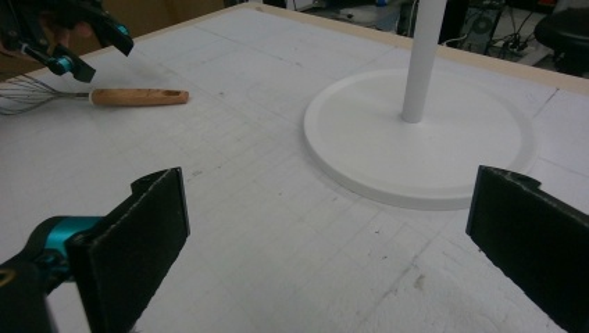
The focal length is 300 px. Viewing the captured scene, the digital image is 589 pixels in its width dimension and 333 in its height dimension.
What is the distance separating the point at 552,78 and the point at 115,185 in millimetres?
467

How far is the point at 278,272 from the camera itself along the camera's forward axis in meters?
0.192

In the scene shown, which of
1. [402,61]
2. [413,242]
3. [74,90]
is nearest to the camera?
[413,242]

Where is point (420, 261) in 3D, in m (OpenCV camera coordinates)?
(0.079, 0.060, 0.189)

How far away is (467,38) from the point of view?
55.81 inches

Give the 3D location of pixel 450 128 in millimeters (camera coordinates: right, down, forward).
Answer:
(140, -34, 268)

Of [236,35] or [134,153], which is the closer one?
[134,153]

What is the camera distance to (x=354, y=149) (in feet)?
0.854

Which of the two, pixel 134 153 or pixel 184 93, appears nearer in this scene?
pixel 134 153

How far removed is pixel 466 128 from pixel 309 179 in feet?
0.486

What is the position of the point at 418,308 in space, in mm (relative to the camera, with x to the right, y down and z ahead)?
(70, 80, 168)

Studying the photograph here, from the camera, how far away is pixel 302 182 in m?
0.251

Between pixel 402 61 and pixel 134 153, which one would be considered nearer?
pixel 134 153

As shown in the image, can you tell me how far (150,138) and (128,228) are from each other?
283 millimetres

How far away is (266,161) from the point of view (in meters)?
0.275

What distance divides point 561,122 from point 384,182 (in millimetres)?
192

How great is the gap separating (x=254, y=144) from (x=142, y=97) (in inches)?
6.83

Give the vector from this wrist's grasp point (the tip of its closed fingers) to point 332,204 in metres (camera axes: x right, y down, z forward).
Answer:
(0.021, 0.023, 0.118)

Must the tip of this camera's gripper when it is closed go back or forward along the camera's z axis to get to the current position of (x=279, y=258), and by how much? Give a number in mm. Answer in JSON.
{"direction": "forward", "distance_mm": 88}

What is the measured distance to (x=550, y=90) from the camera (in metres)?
0.316

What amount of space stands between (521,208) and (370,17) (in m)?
2.098

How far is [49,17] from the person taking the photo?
0.333 metres

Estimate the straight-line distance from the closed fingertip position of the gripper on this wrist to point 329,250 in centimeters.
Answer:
10.3

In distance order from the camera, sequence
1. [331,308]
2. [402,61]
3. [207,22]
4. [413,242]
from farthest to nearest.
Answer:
1. [207,22]
2. [402,61]
3. [413,242]
4. [331,308]

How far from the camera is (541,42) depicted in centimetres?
94.6

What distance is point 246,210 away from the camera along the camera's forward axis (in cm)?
23.4

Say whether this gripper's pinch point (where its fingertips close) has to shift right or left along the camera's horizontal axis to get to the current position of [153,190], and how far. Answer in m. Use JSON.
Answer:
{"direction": "left", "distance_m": 0.044}
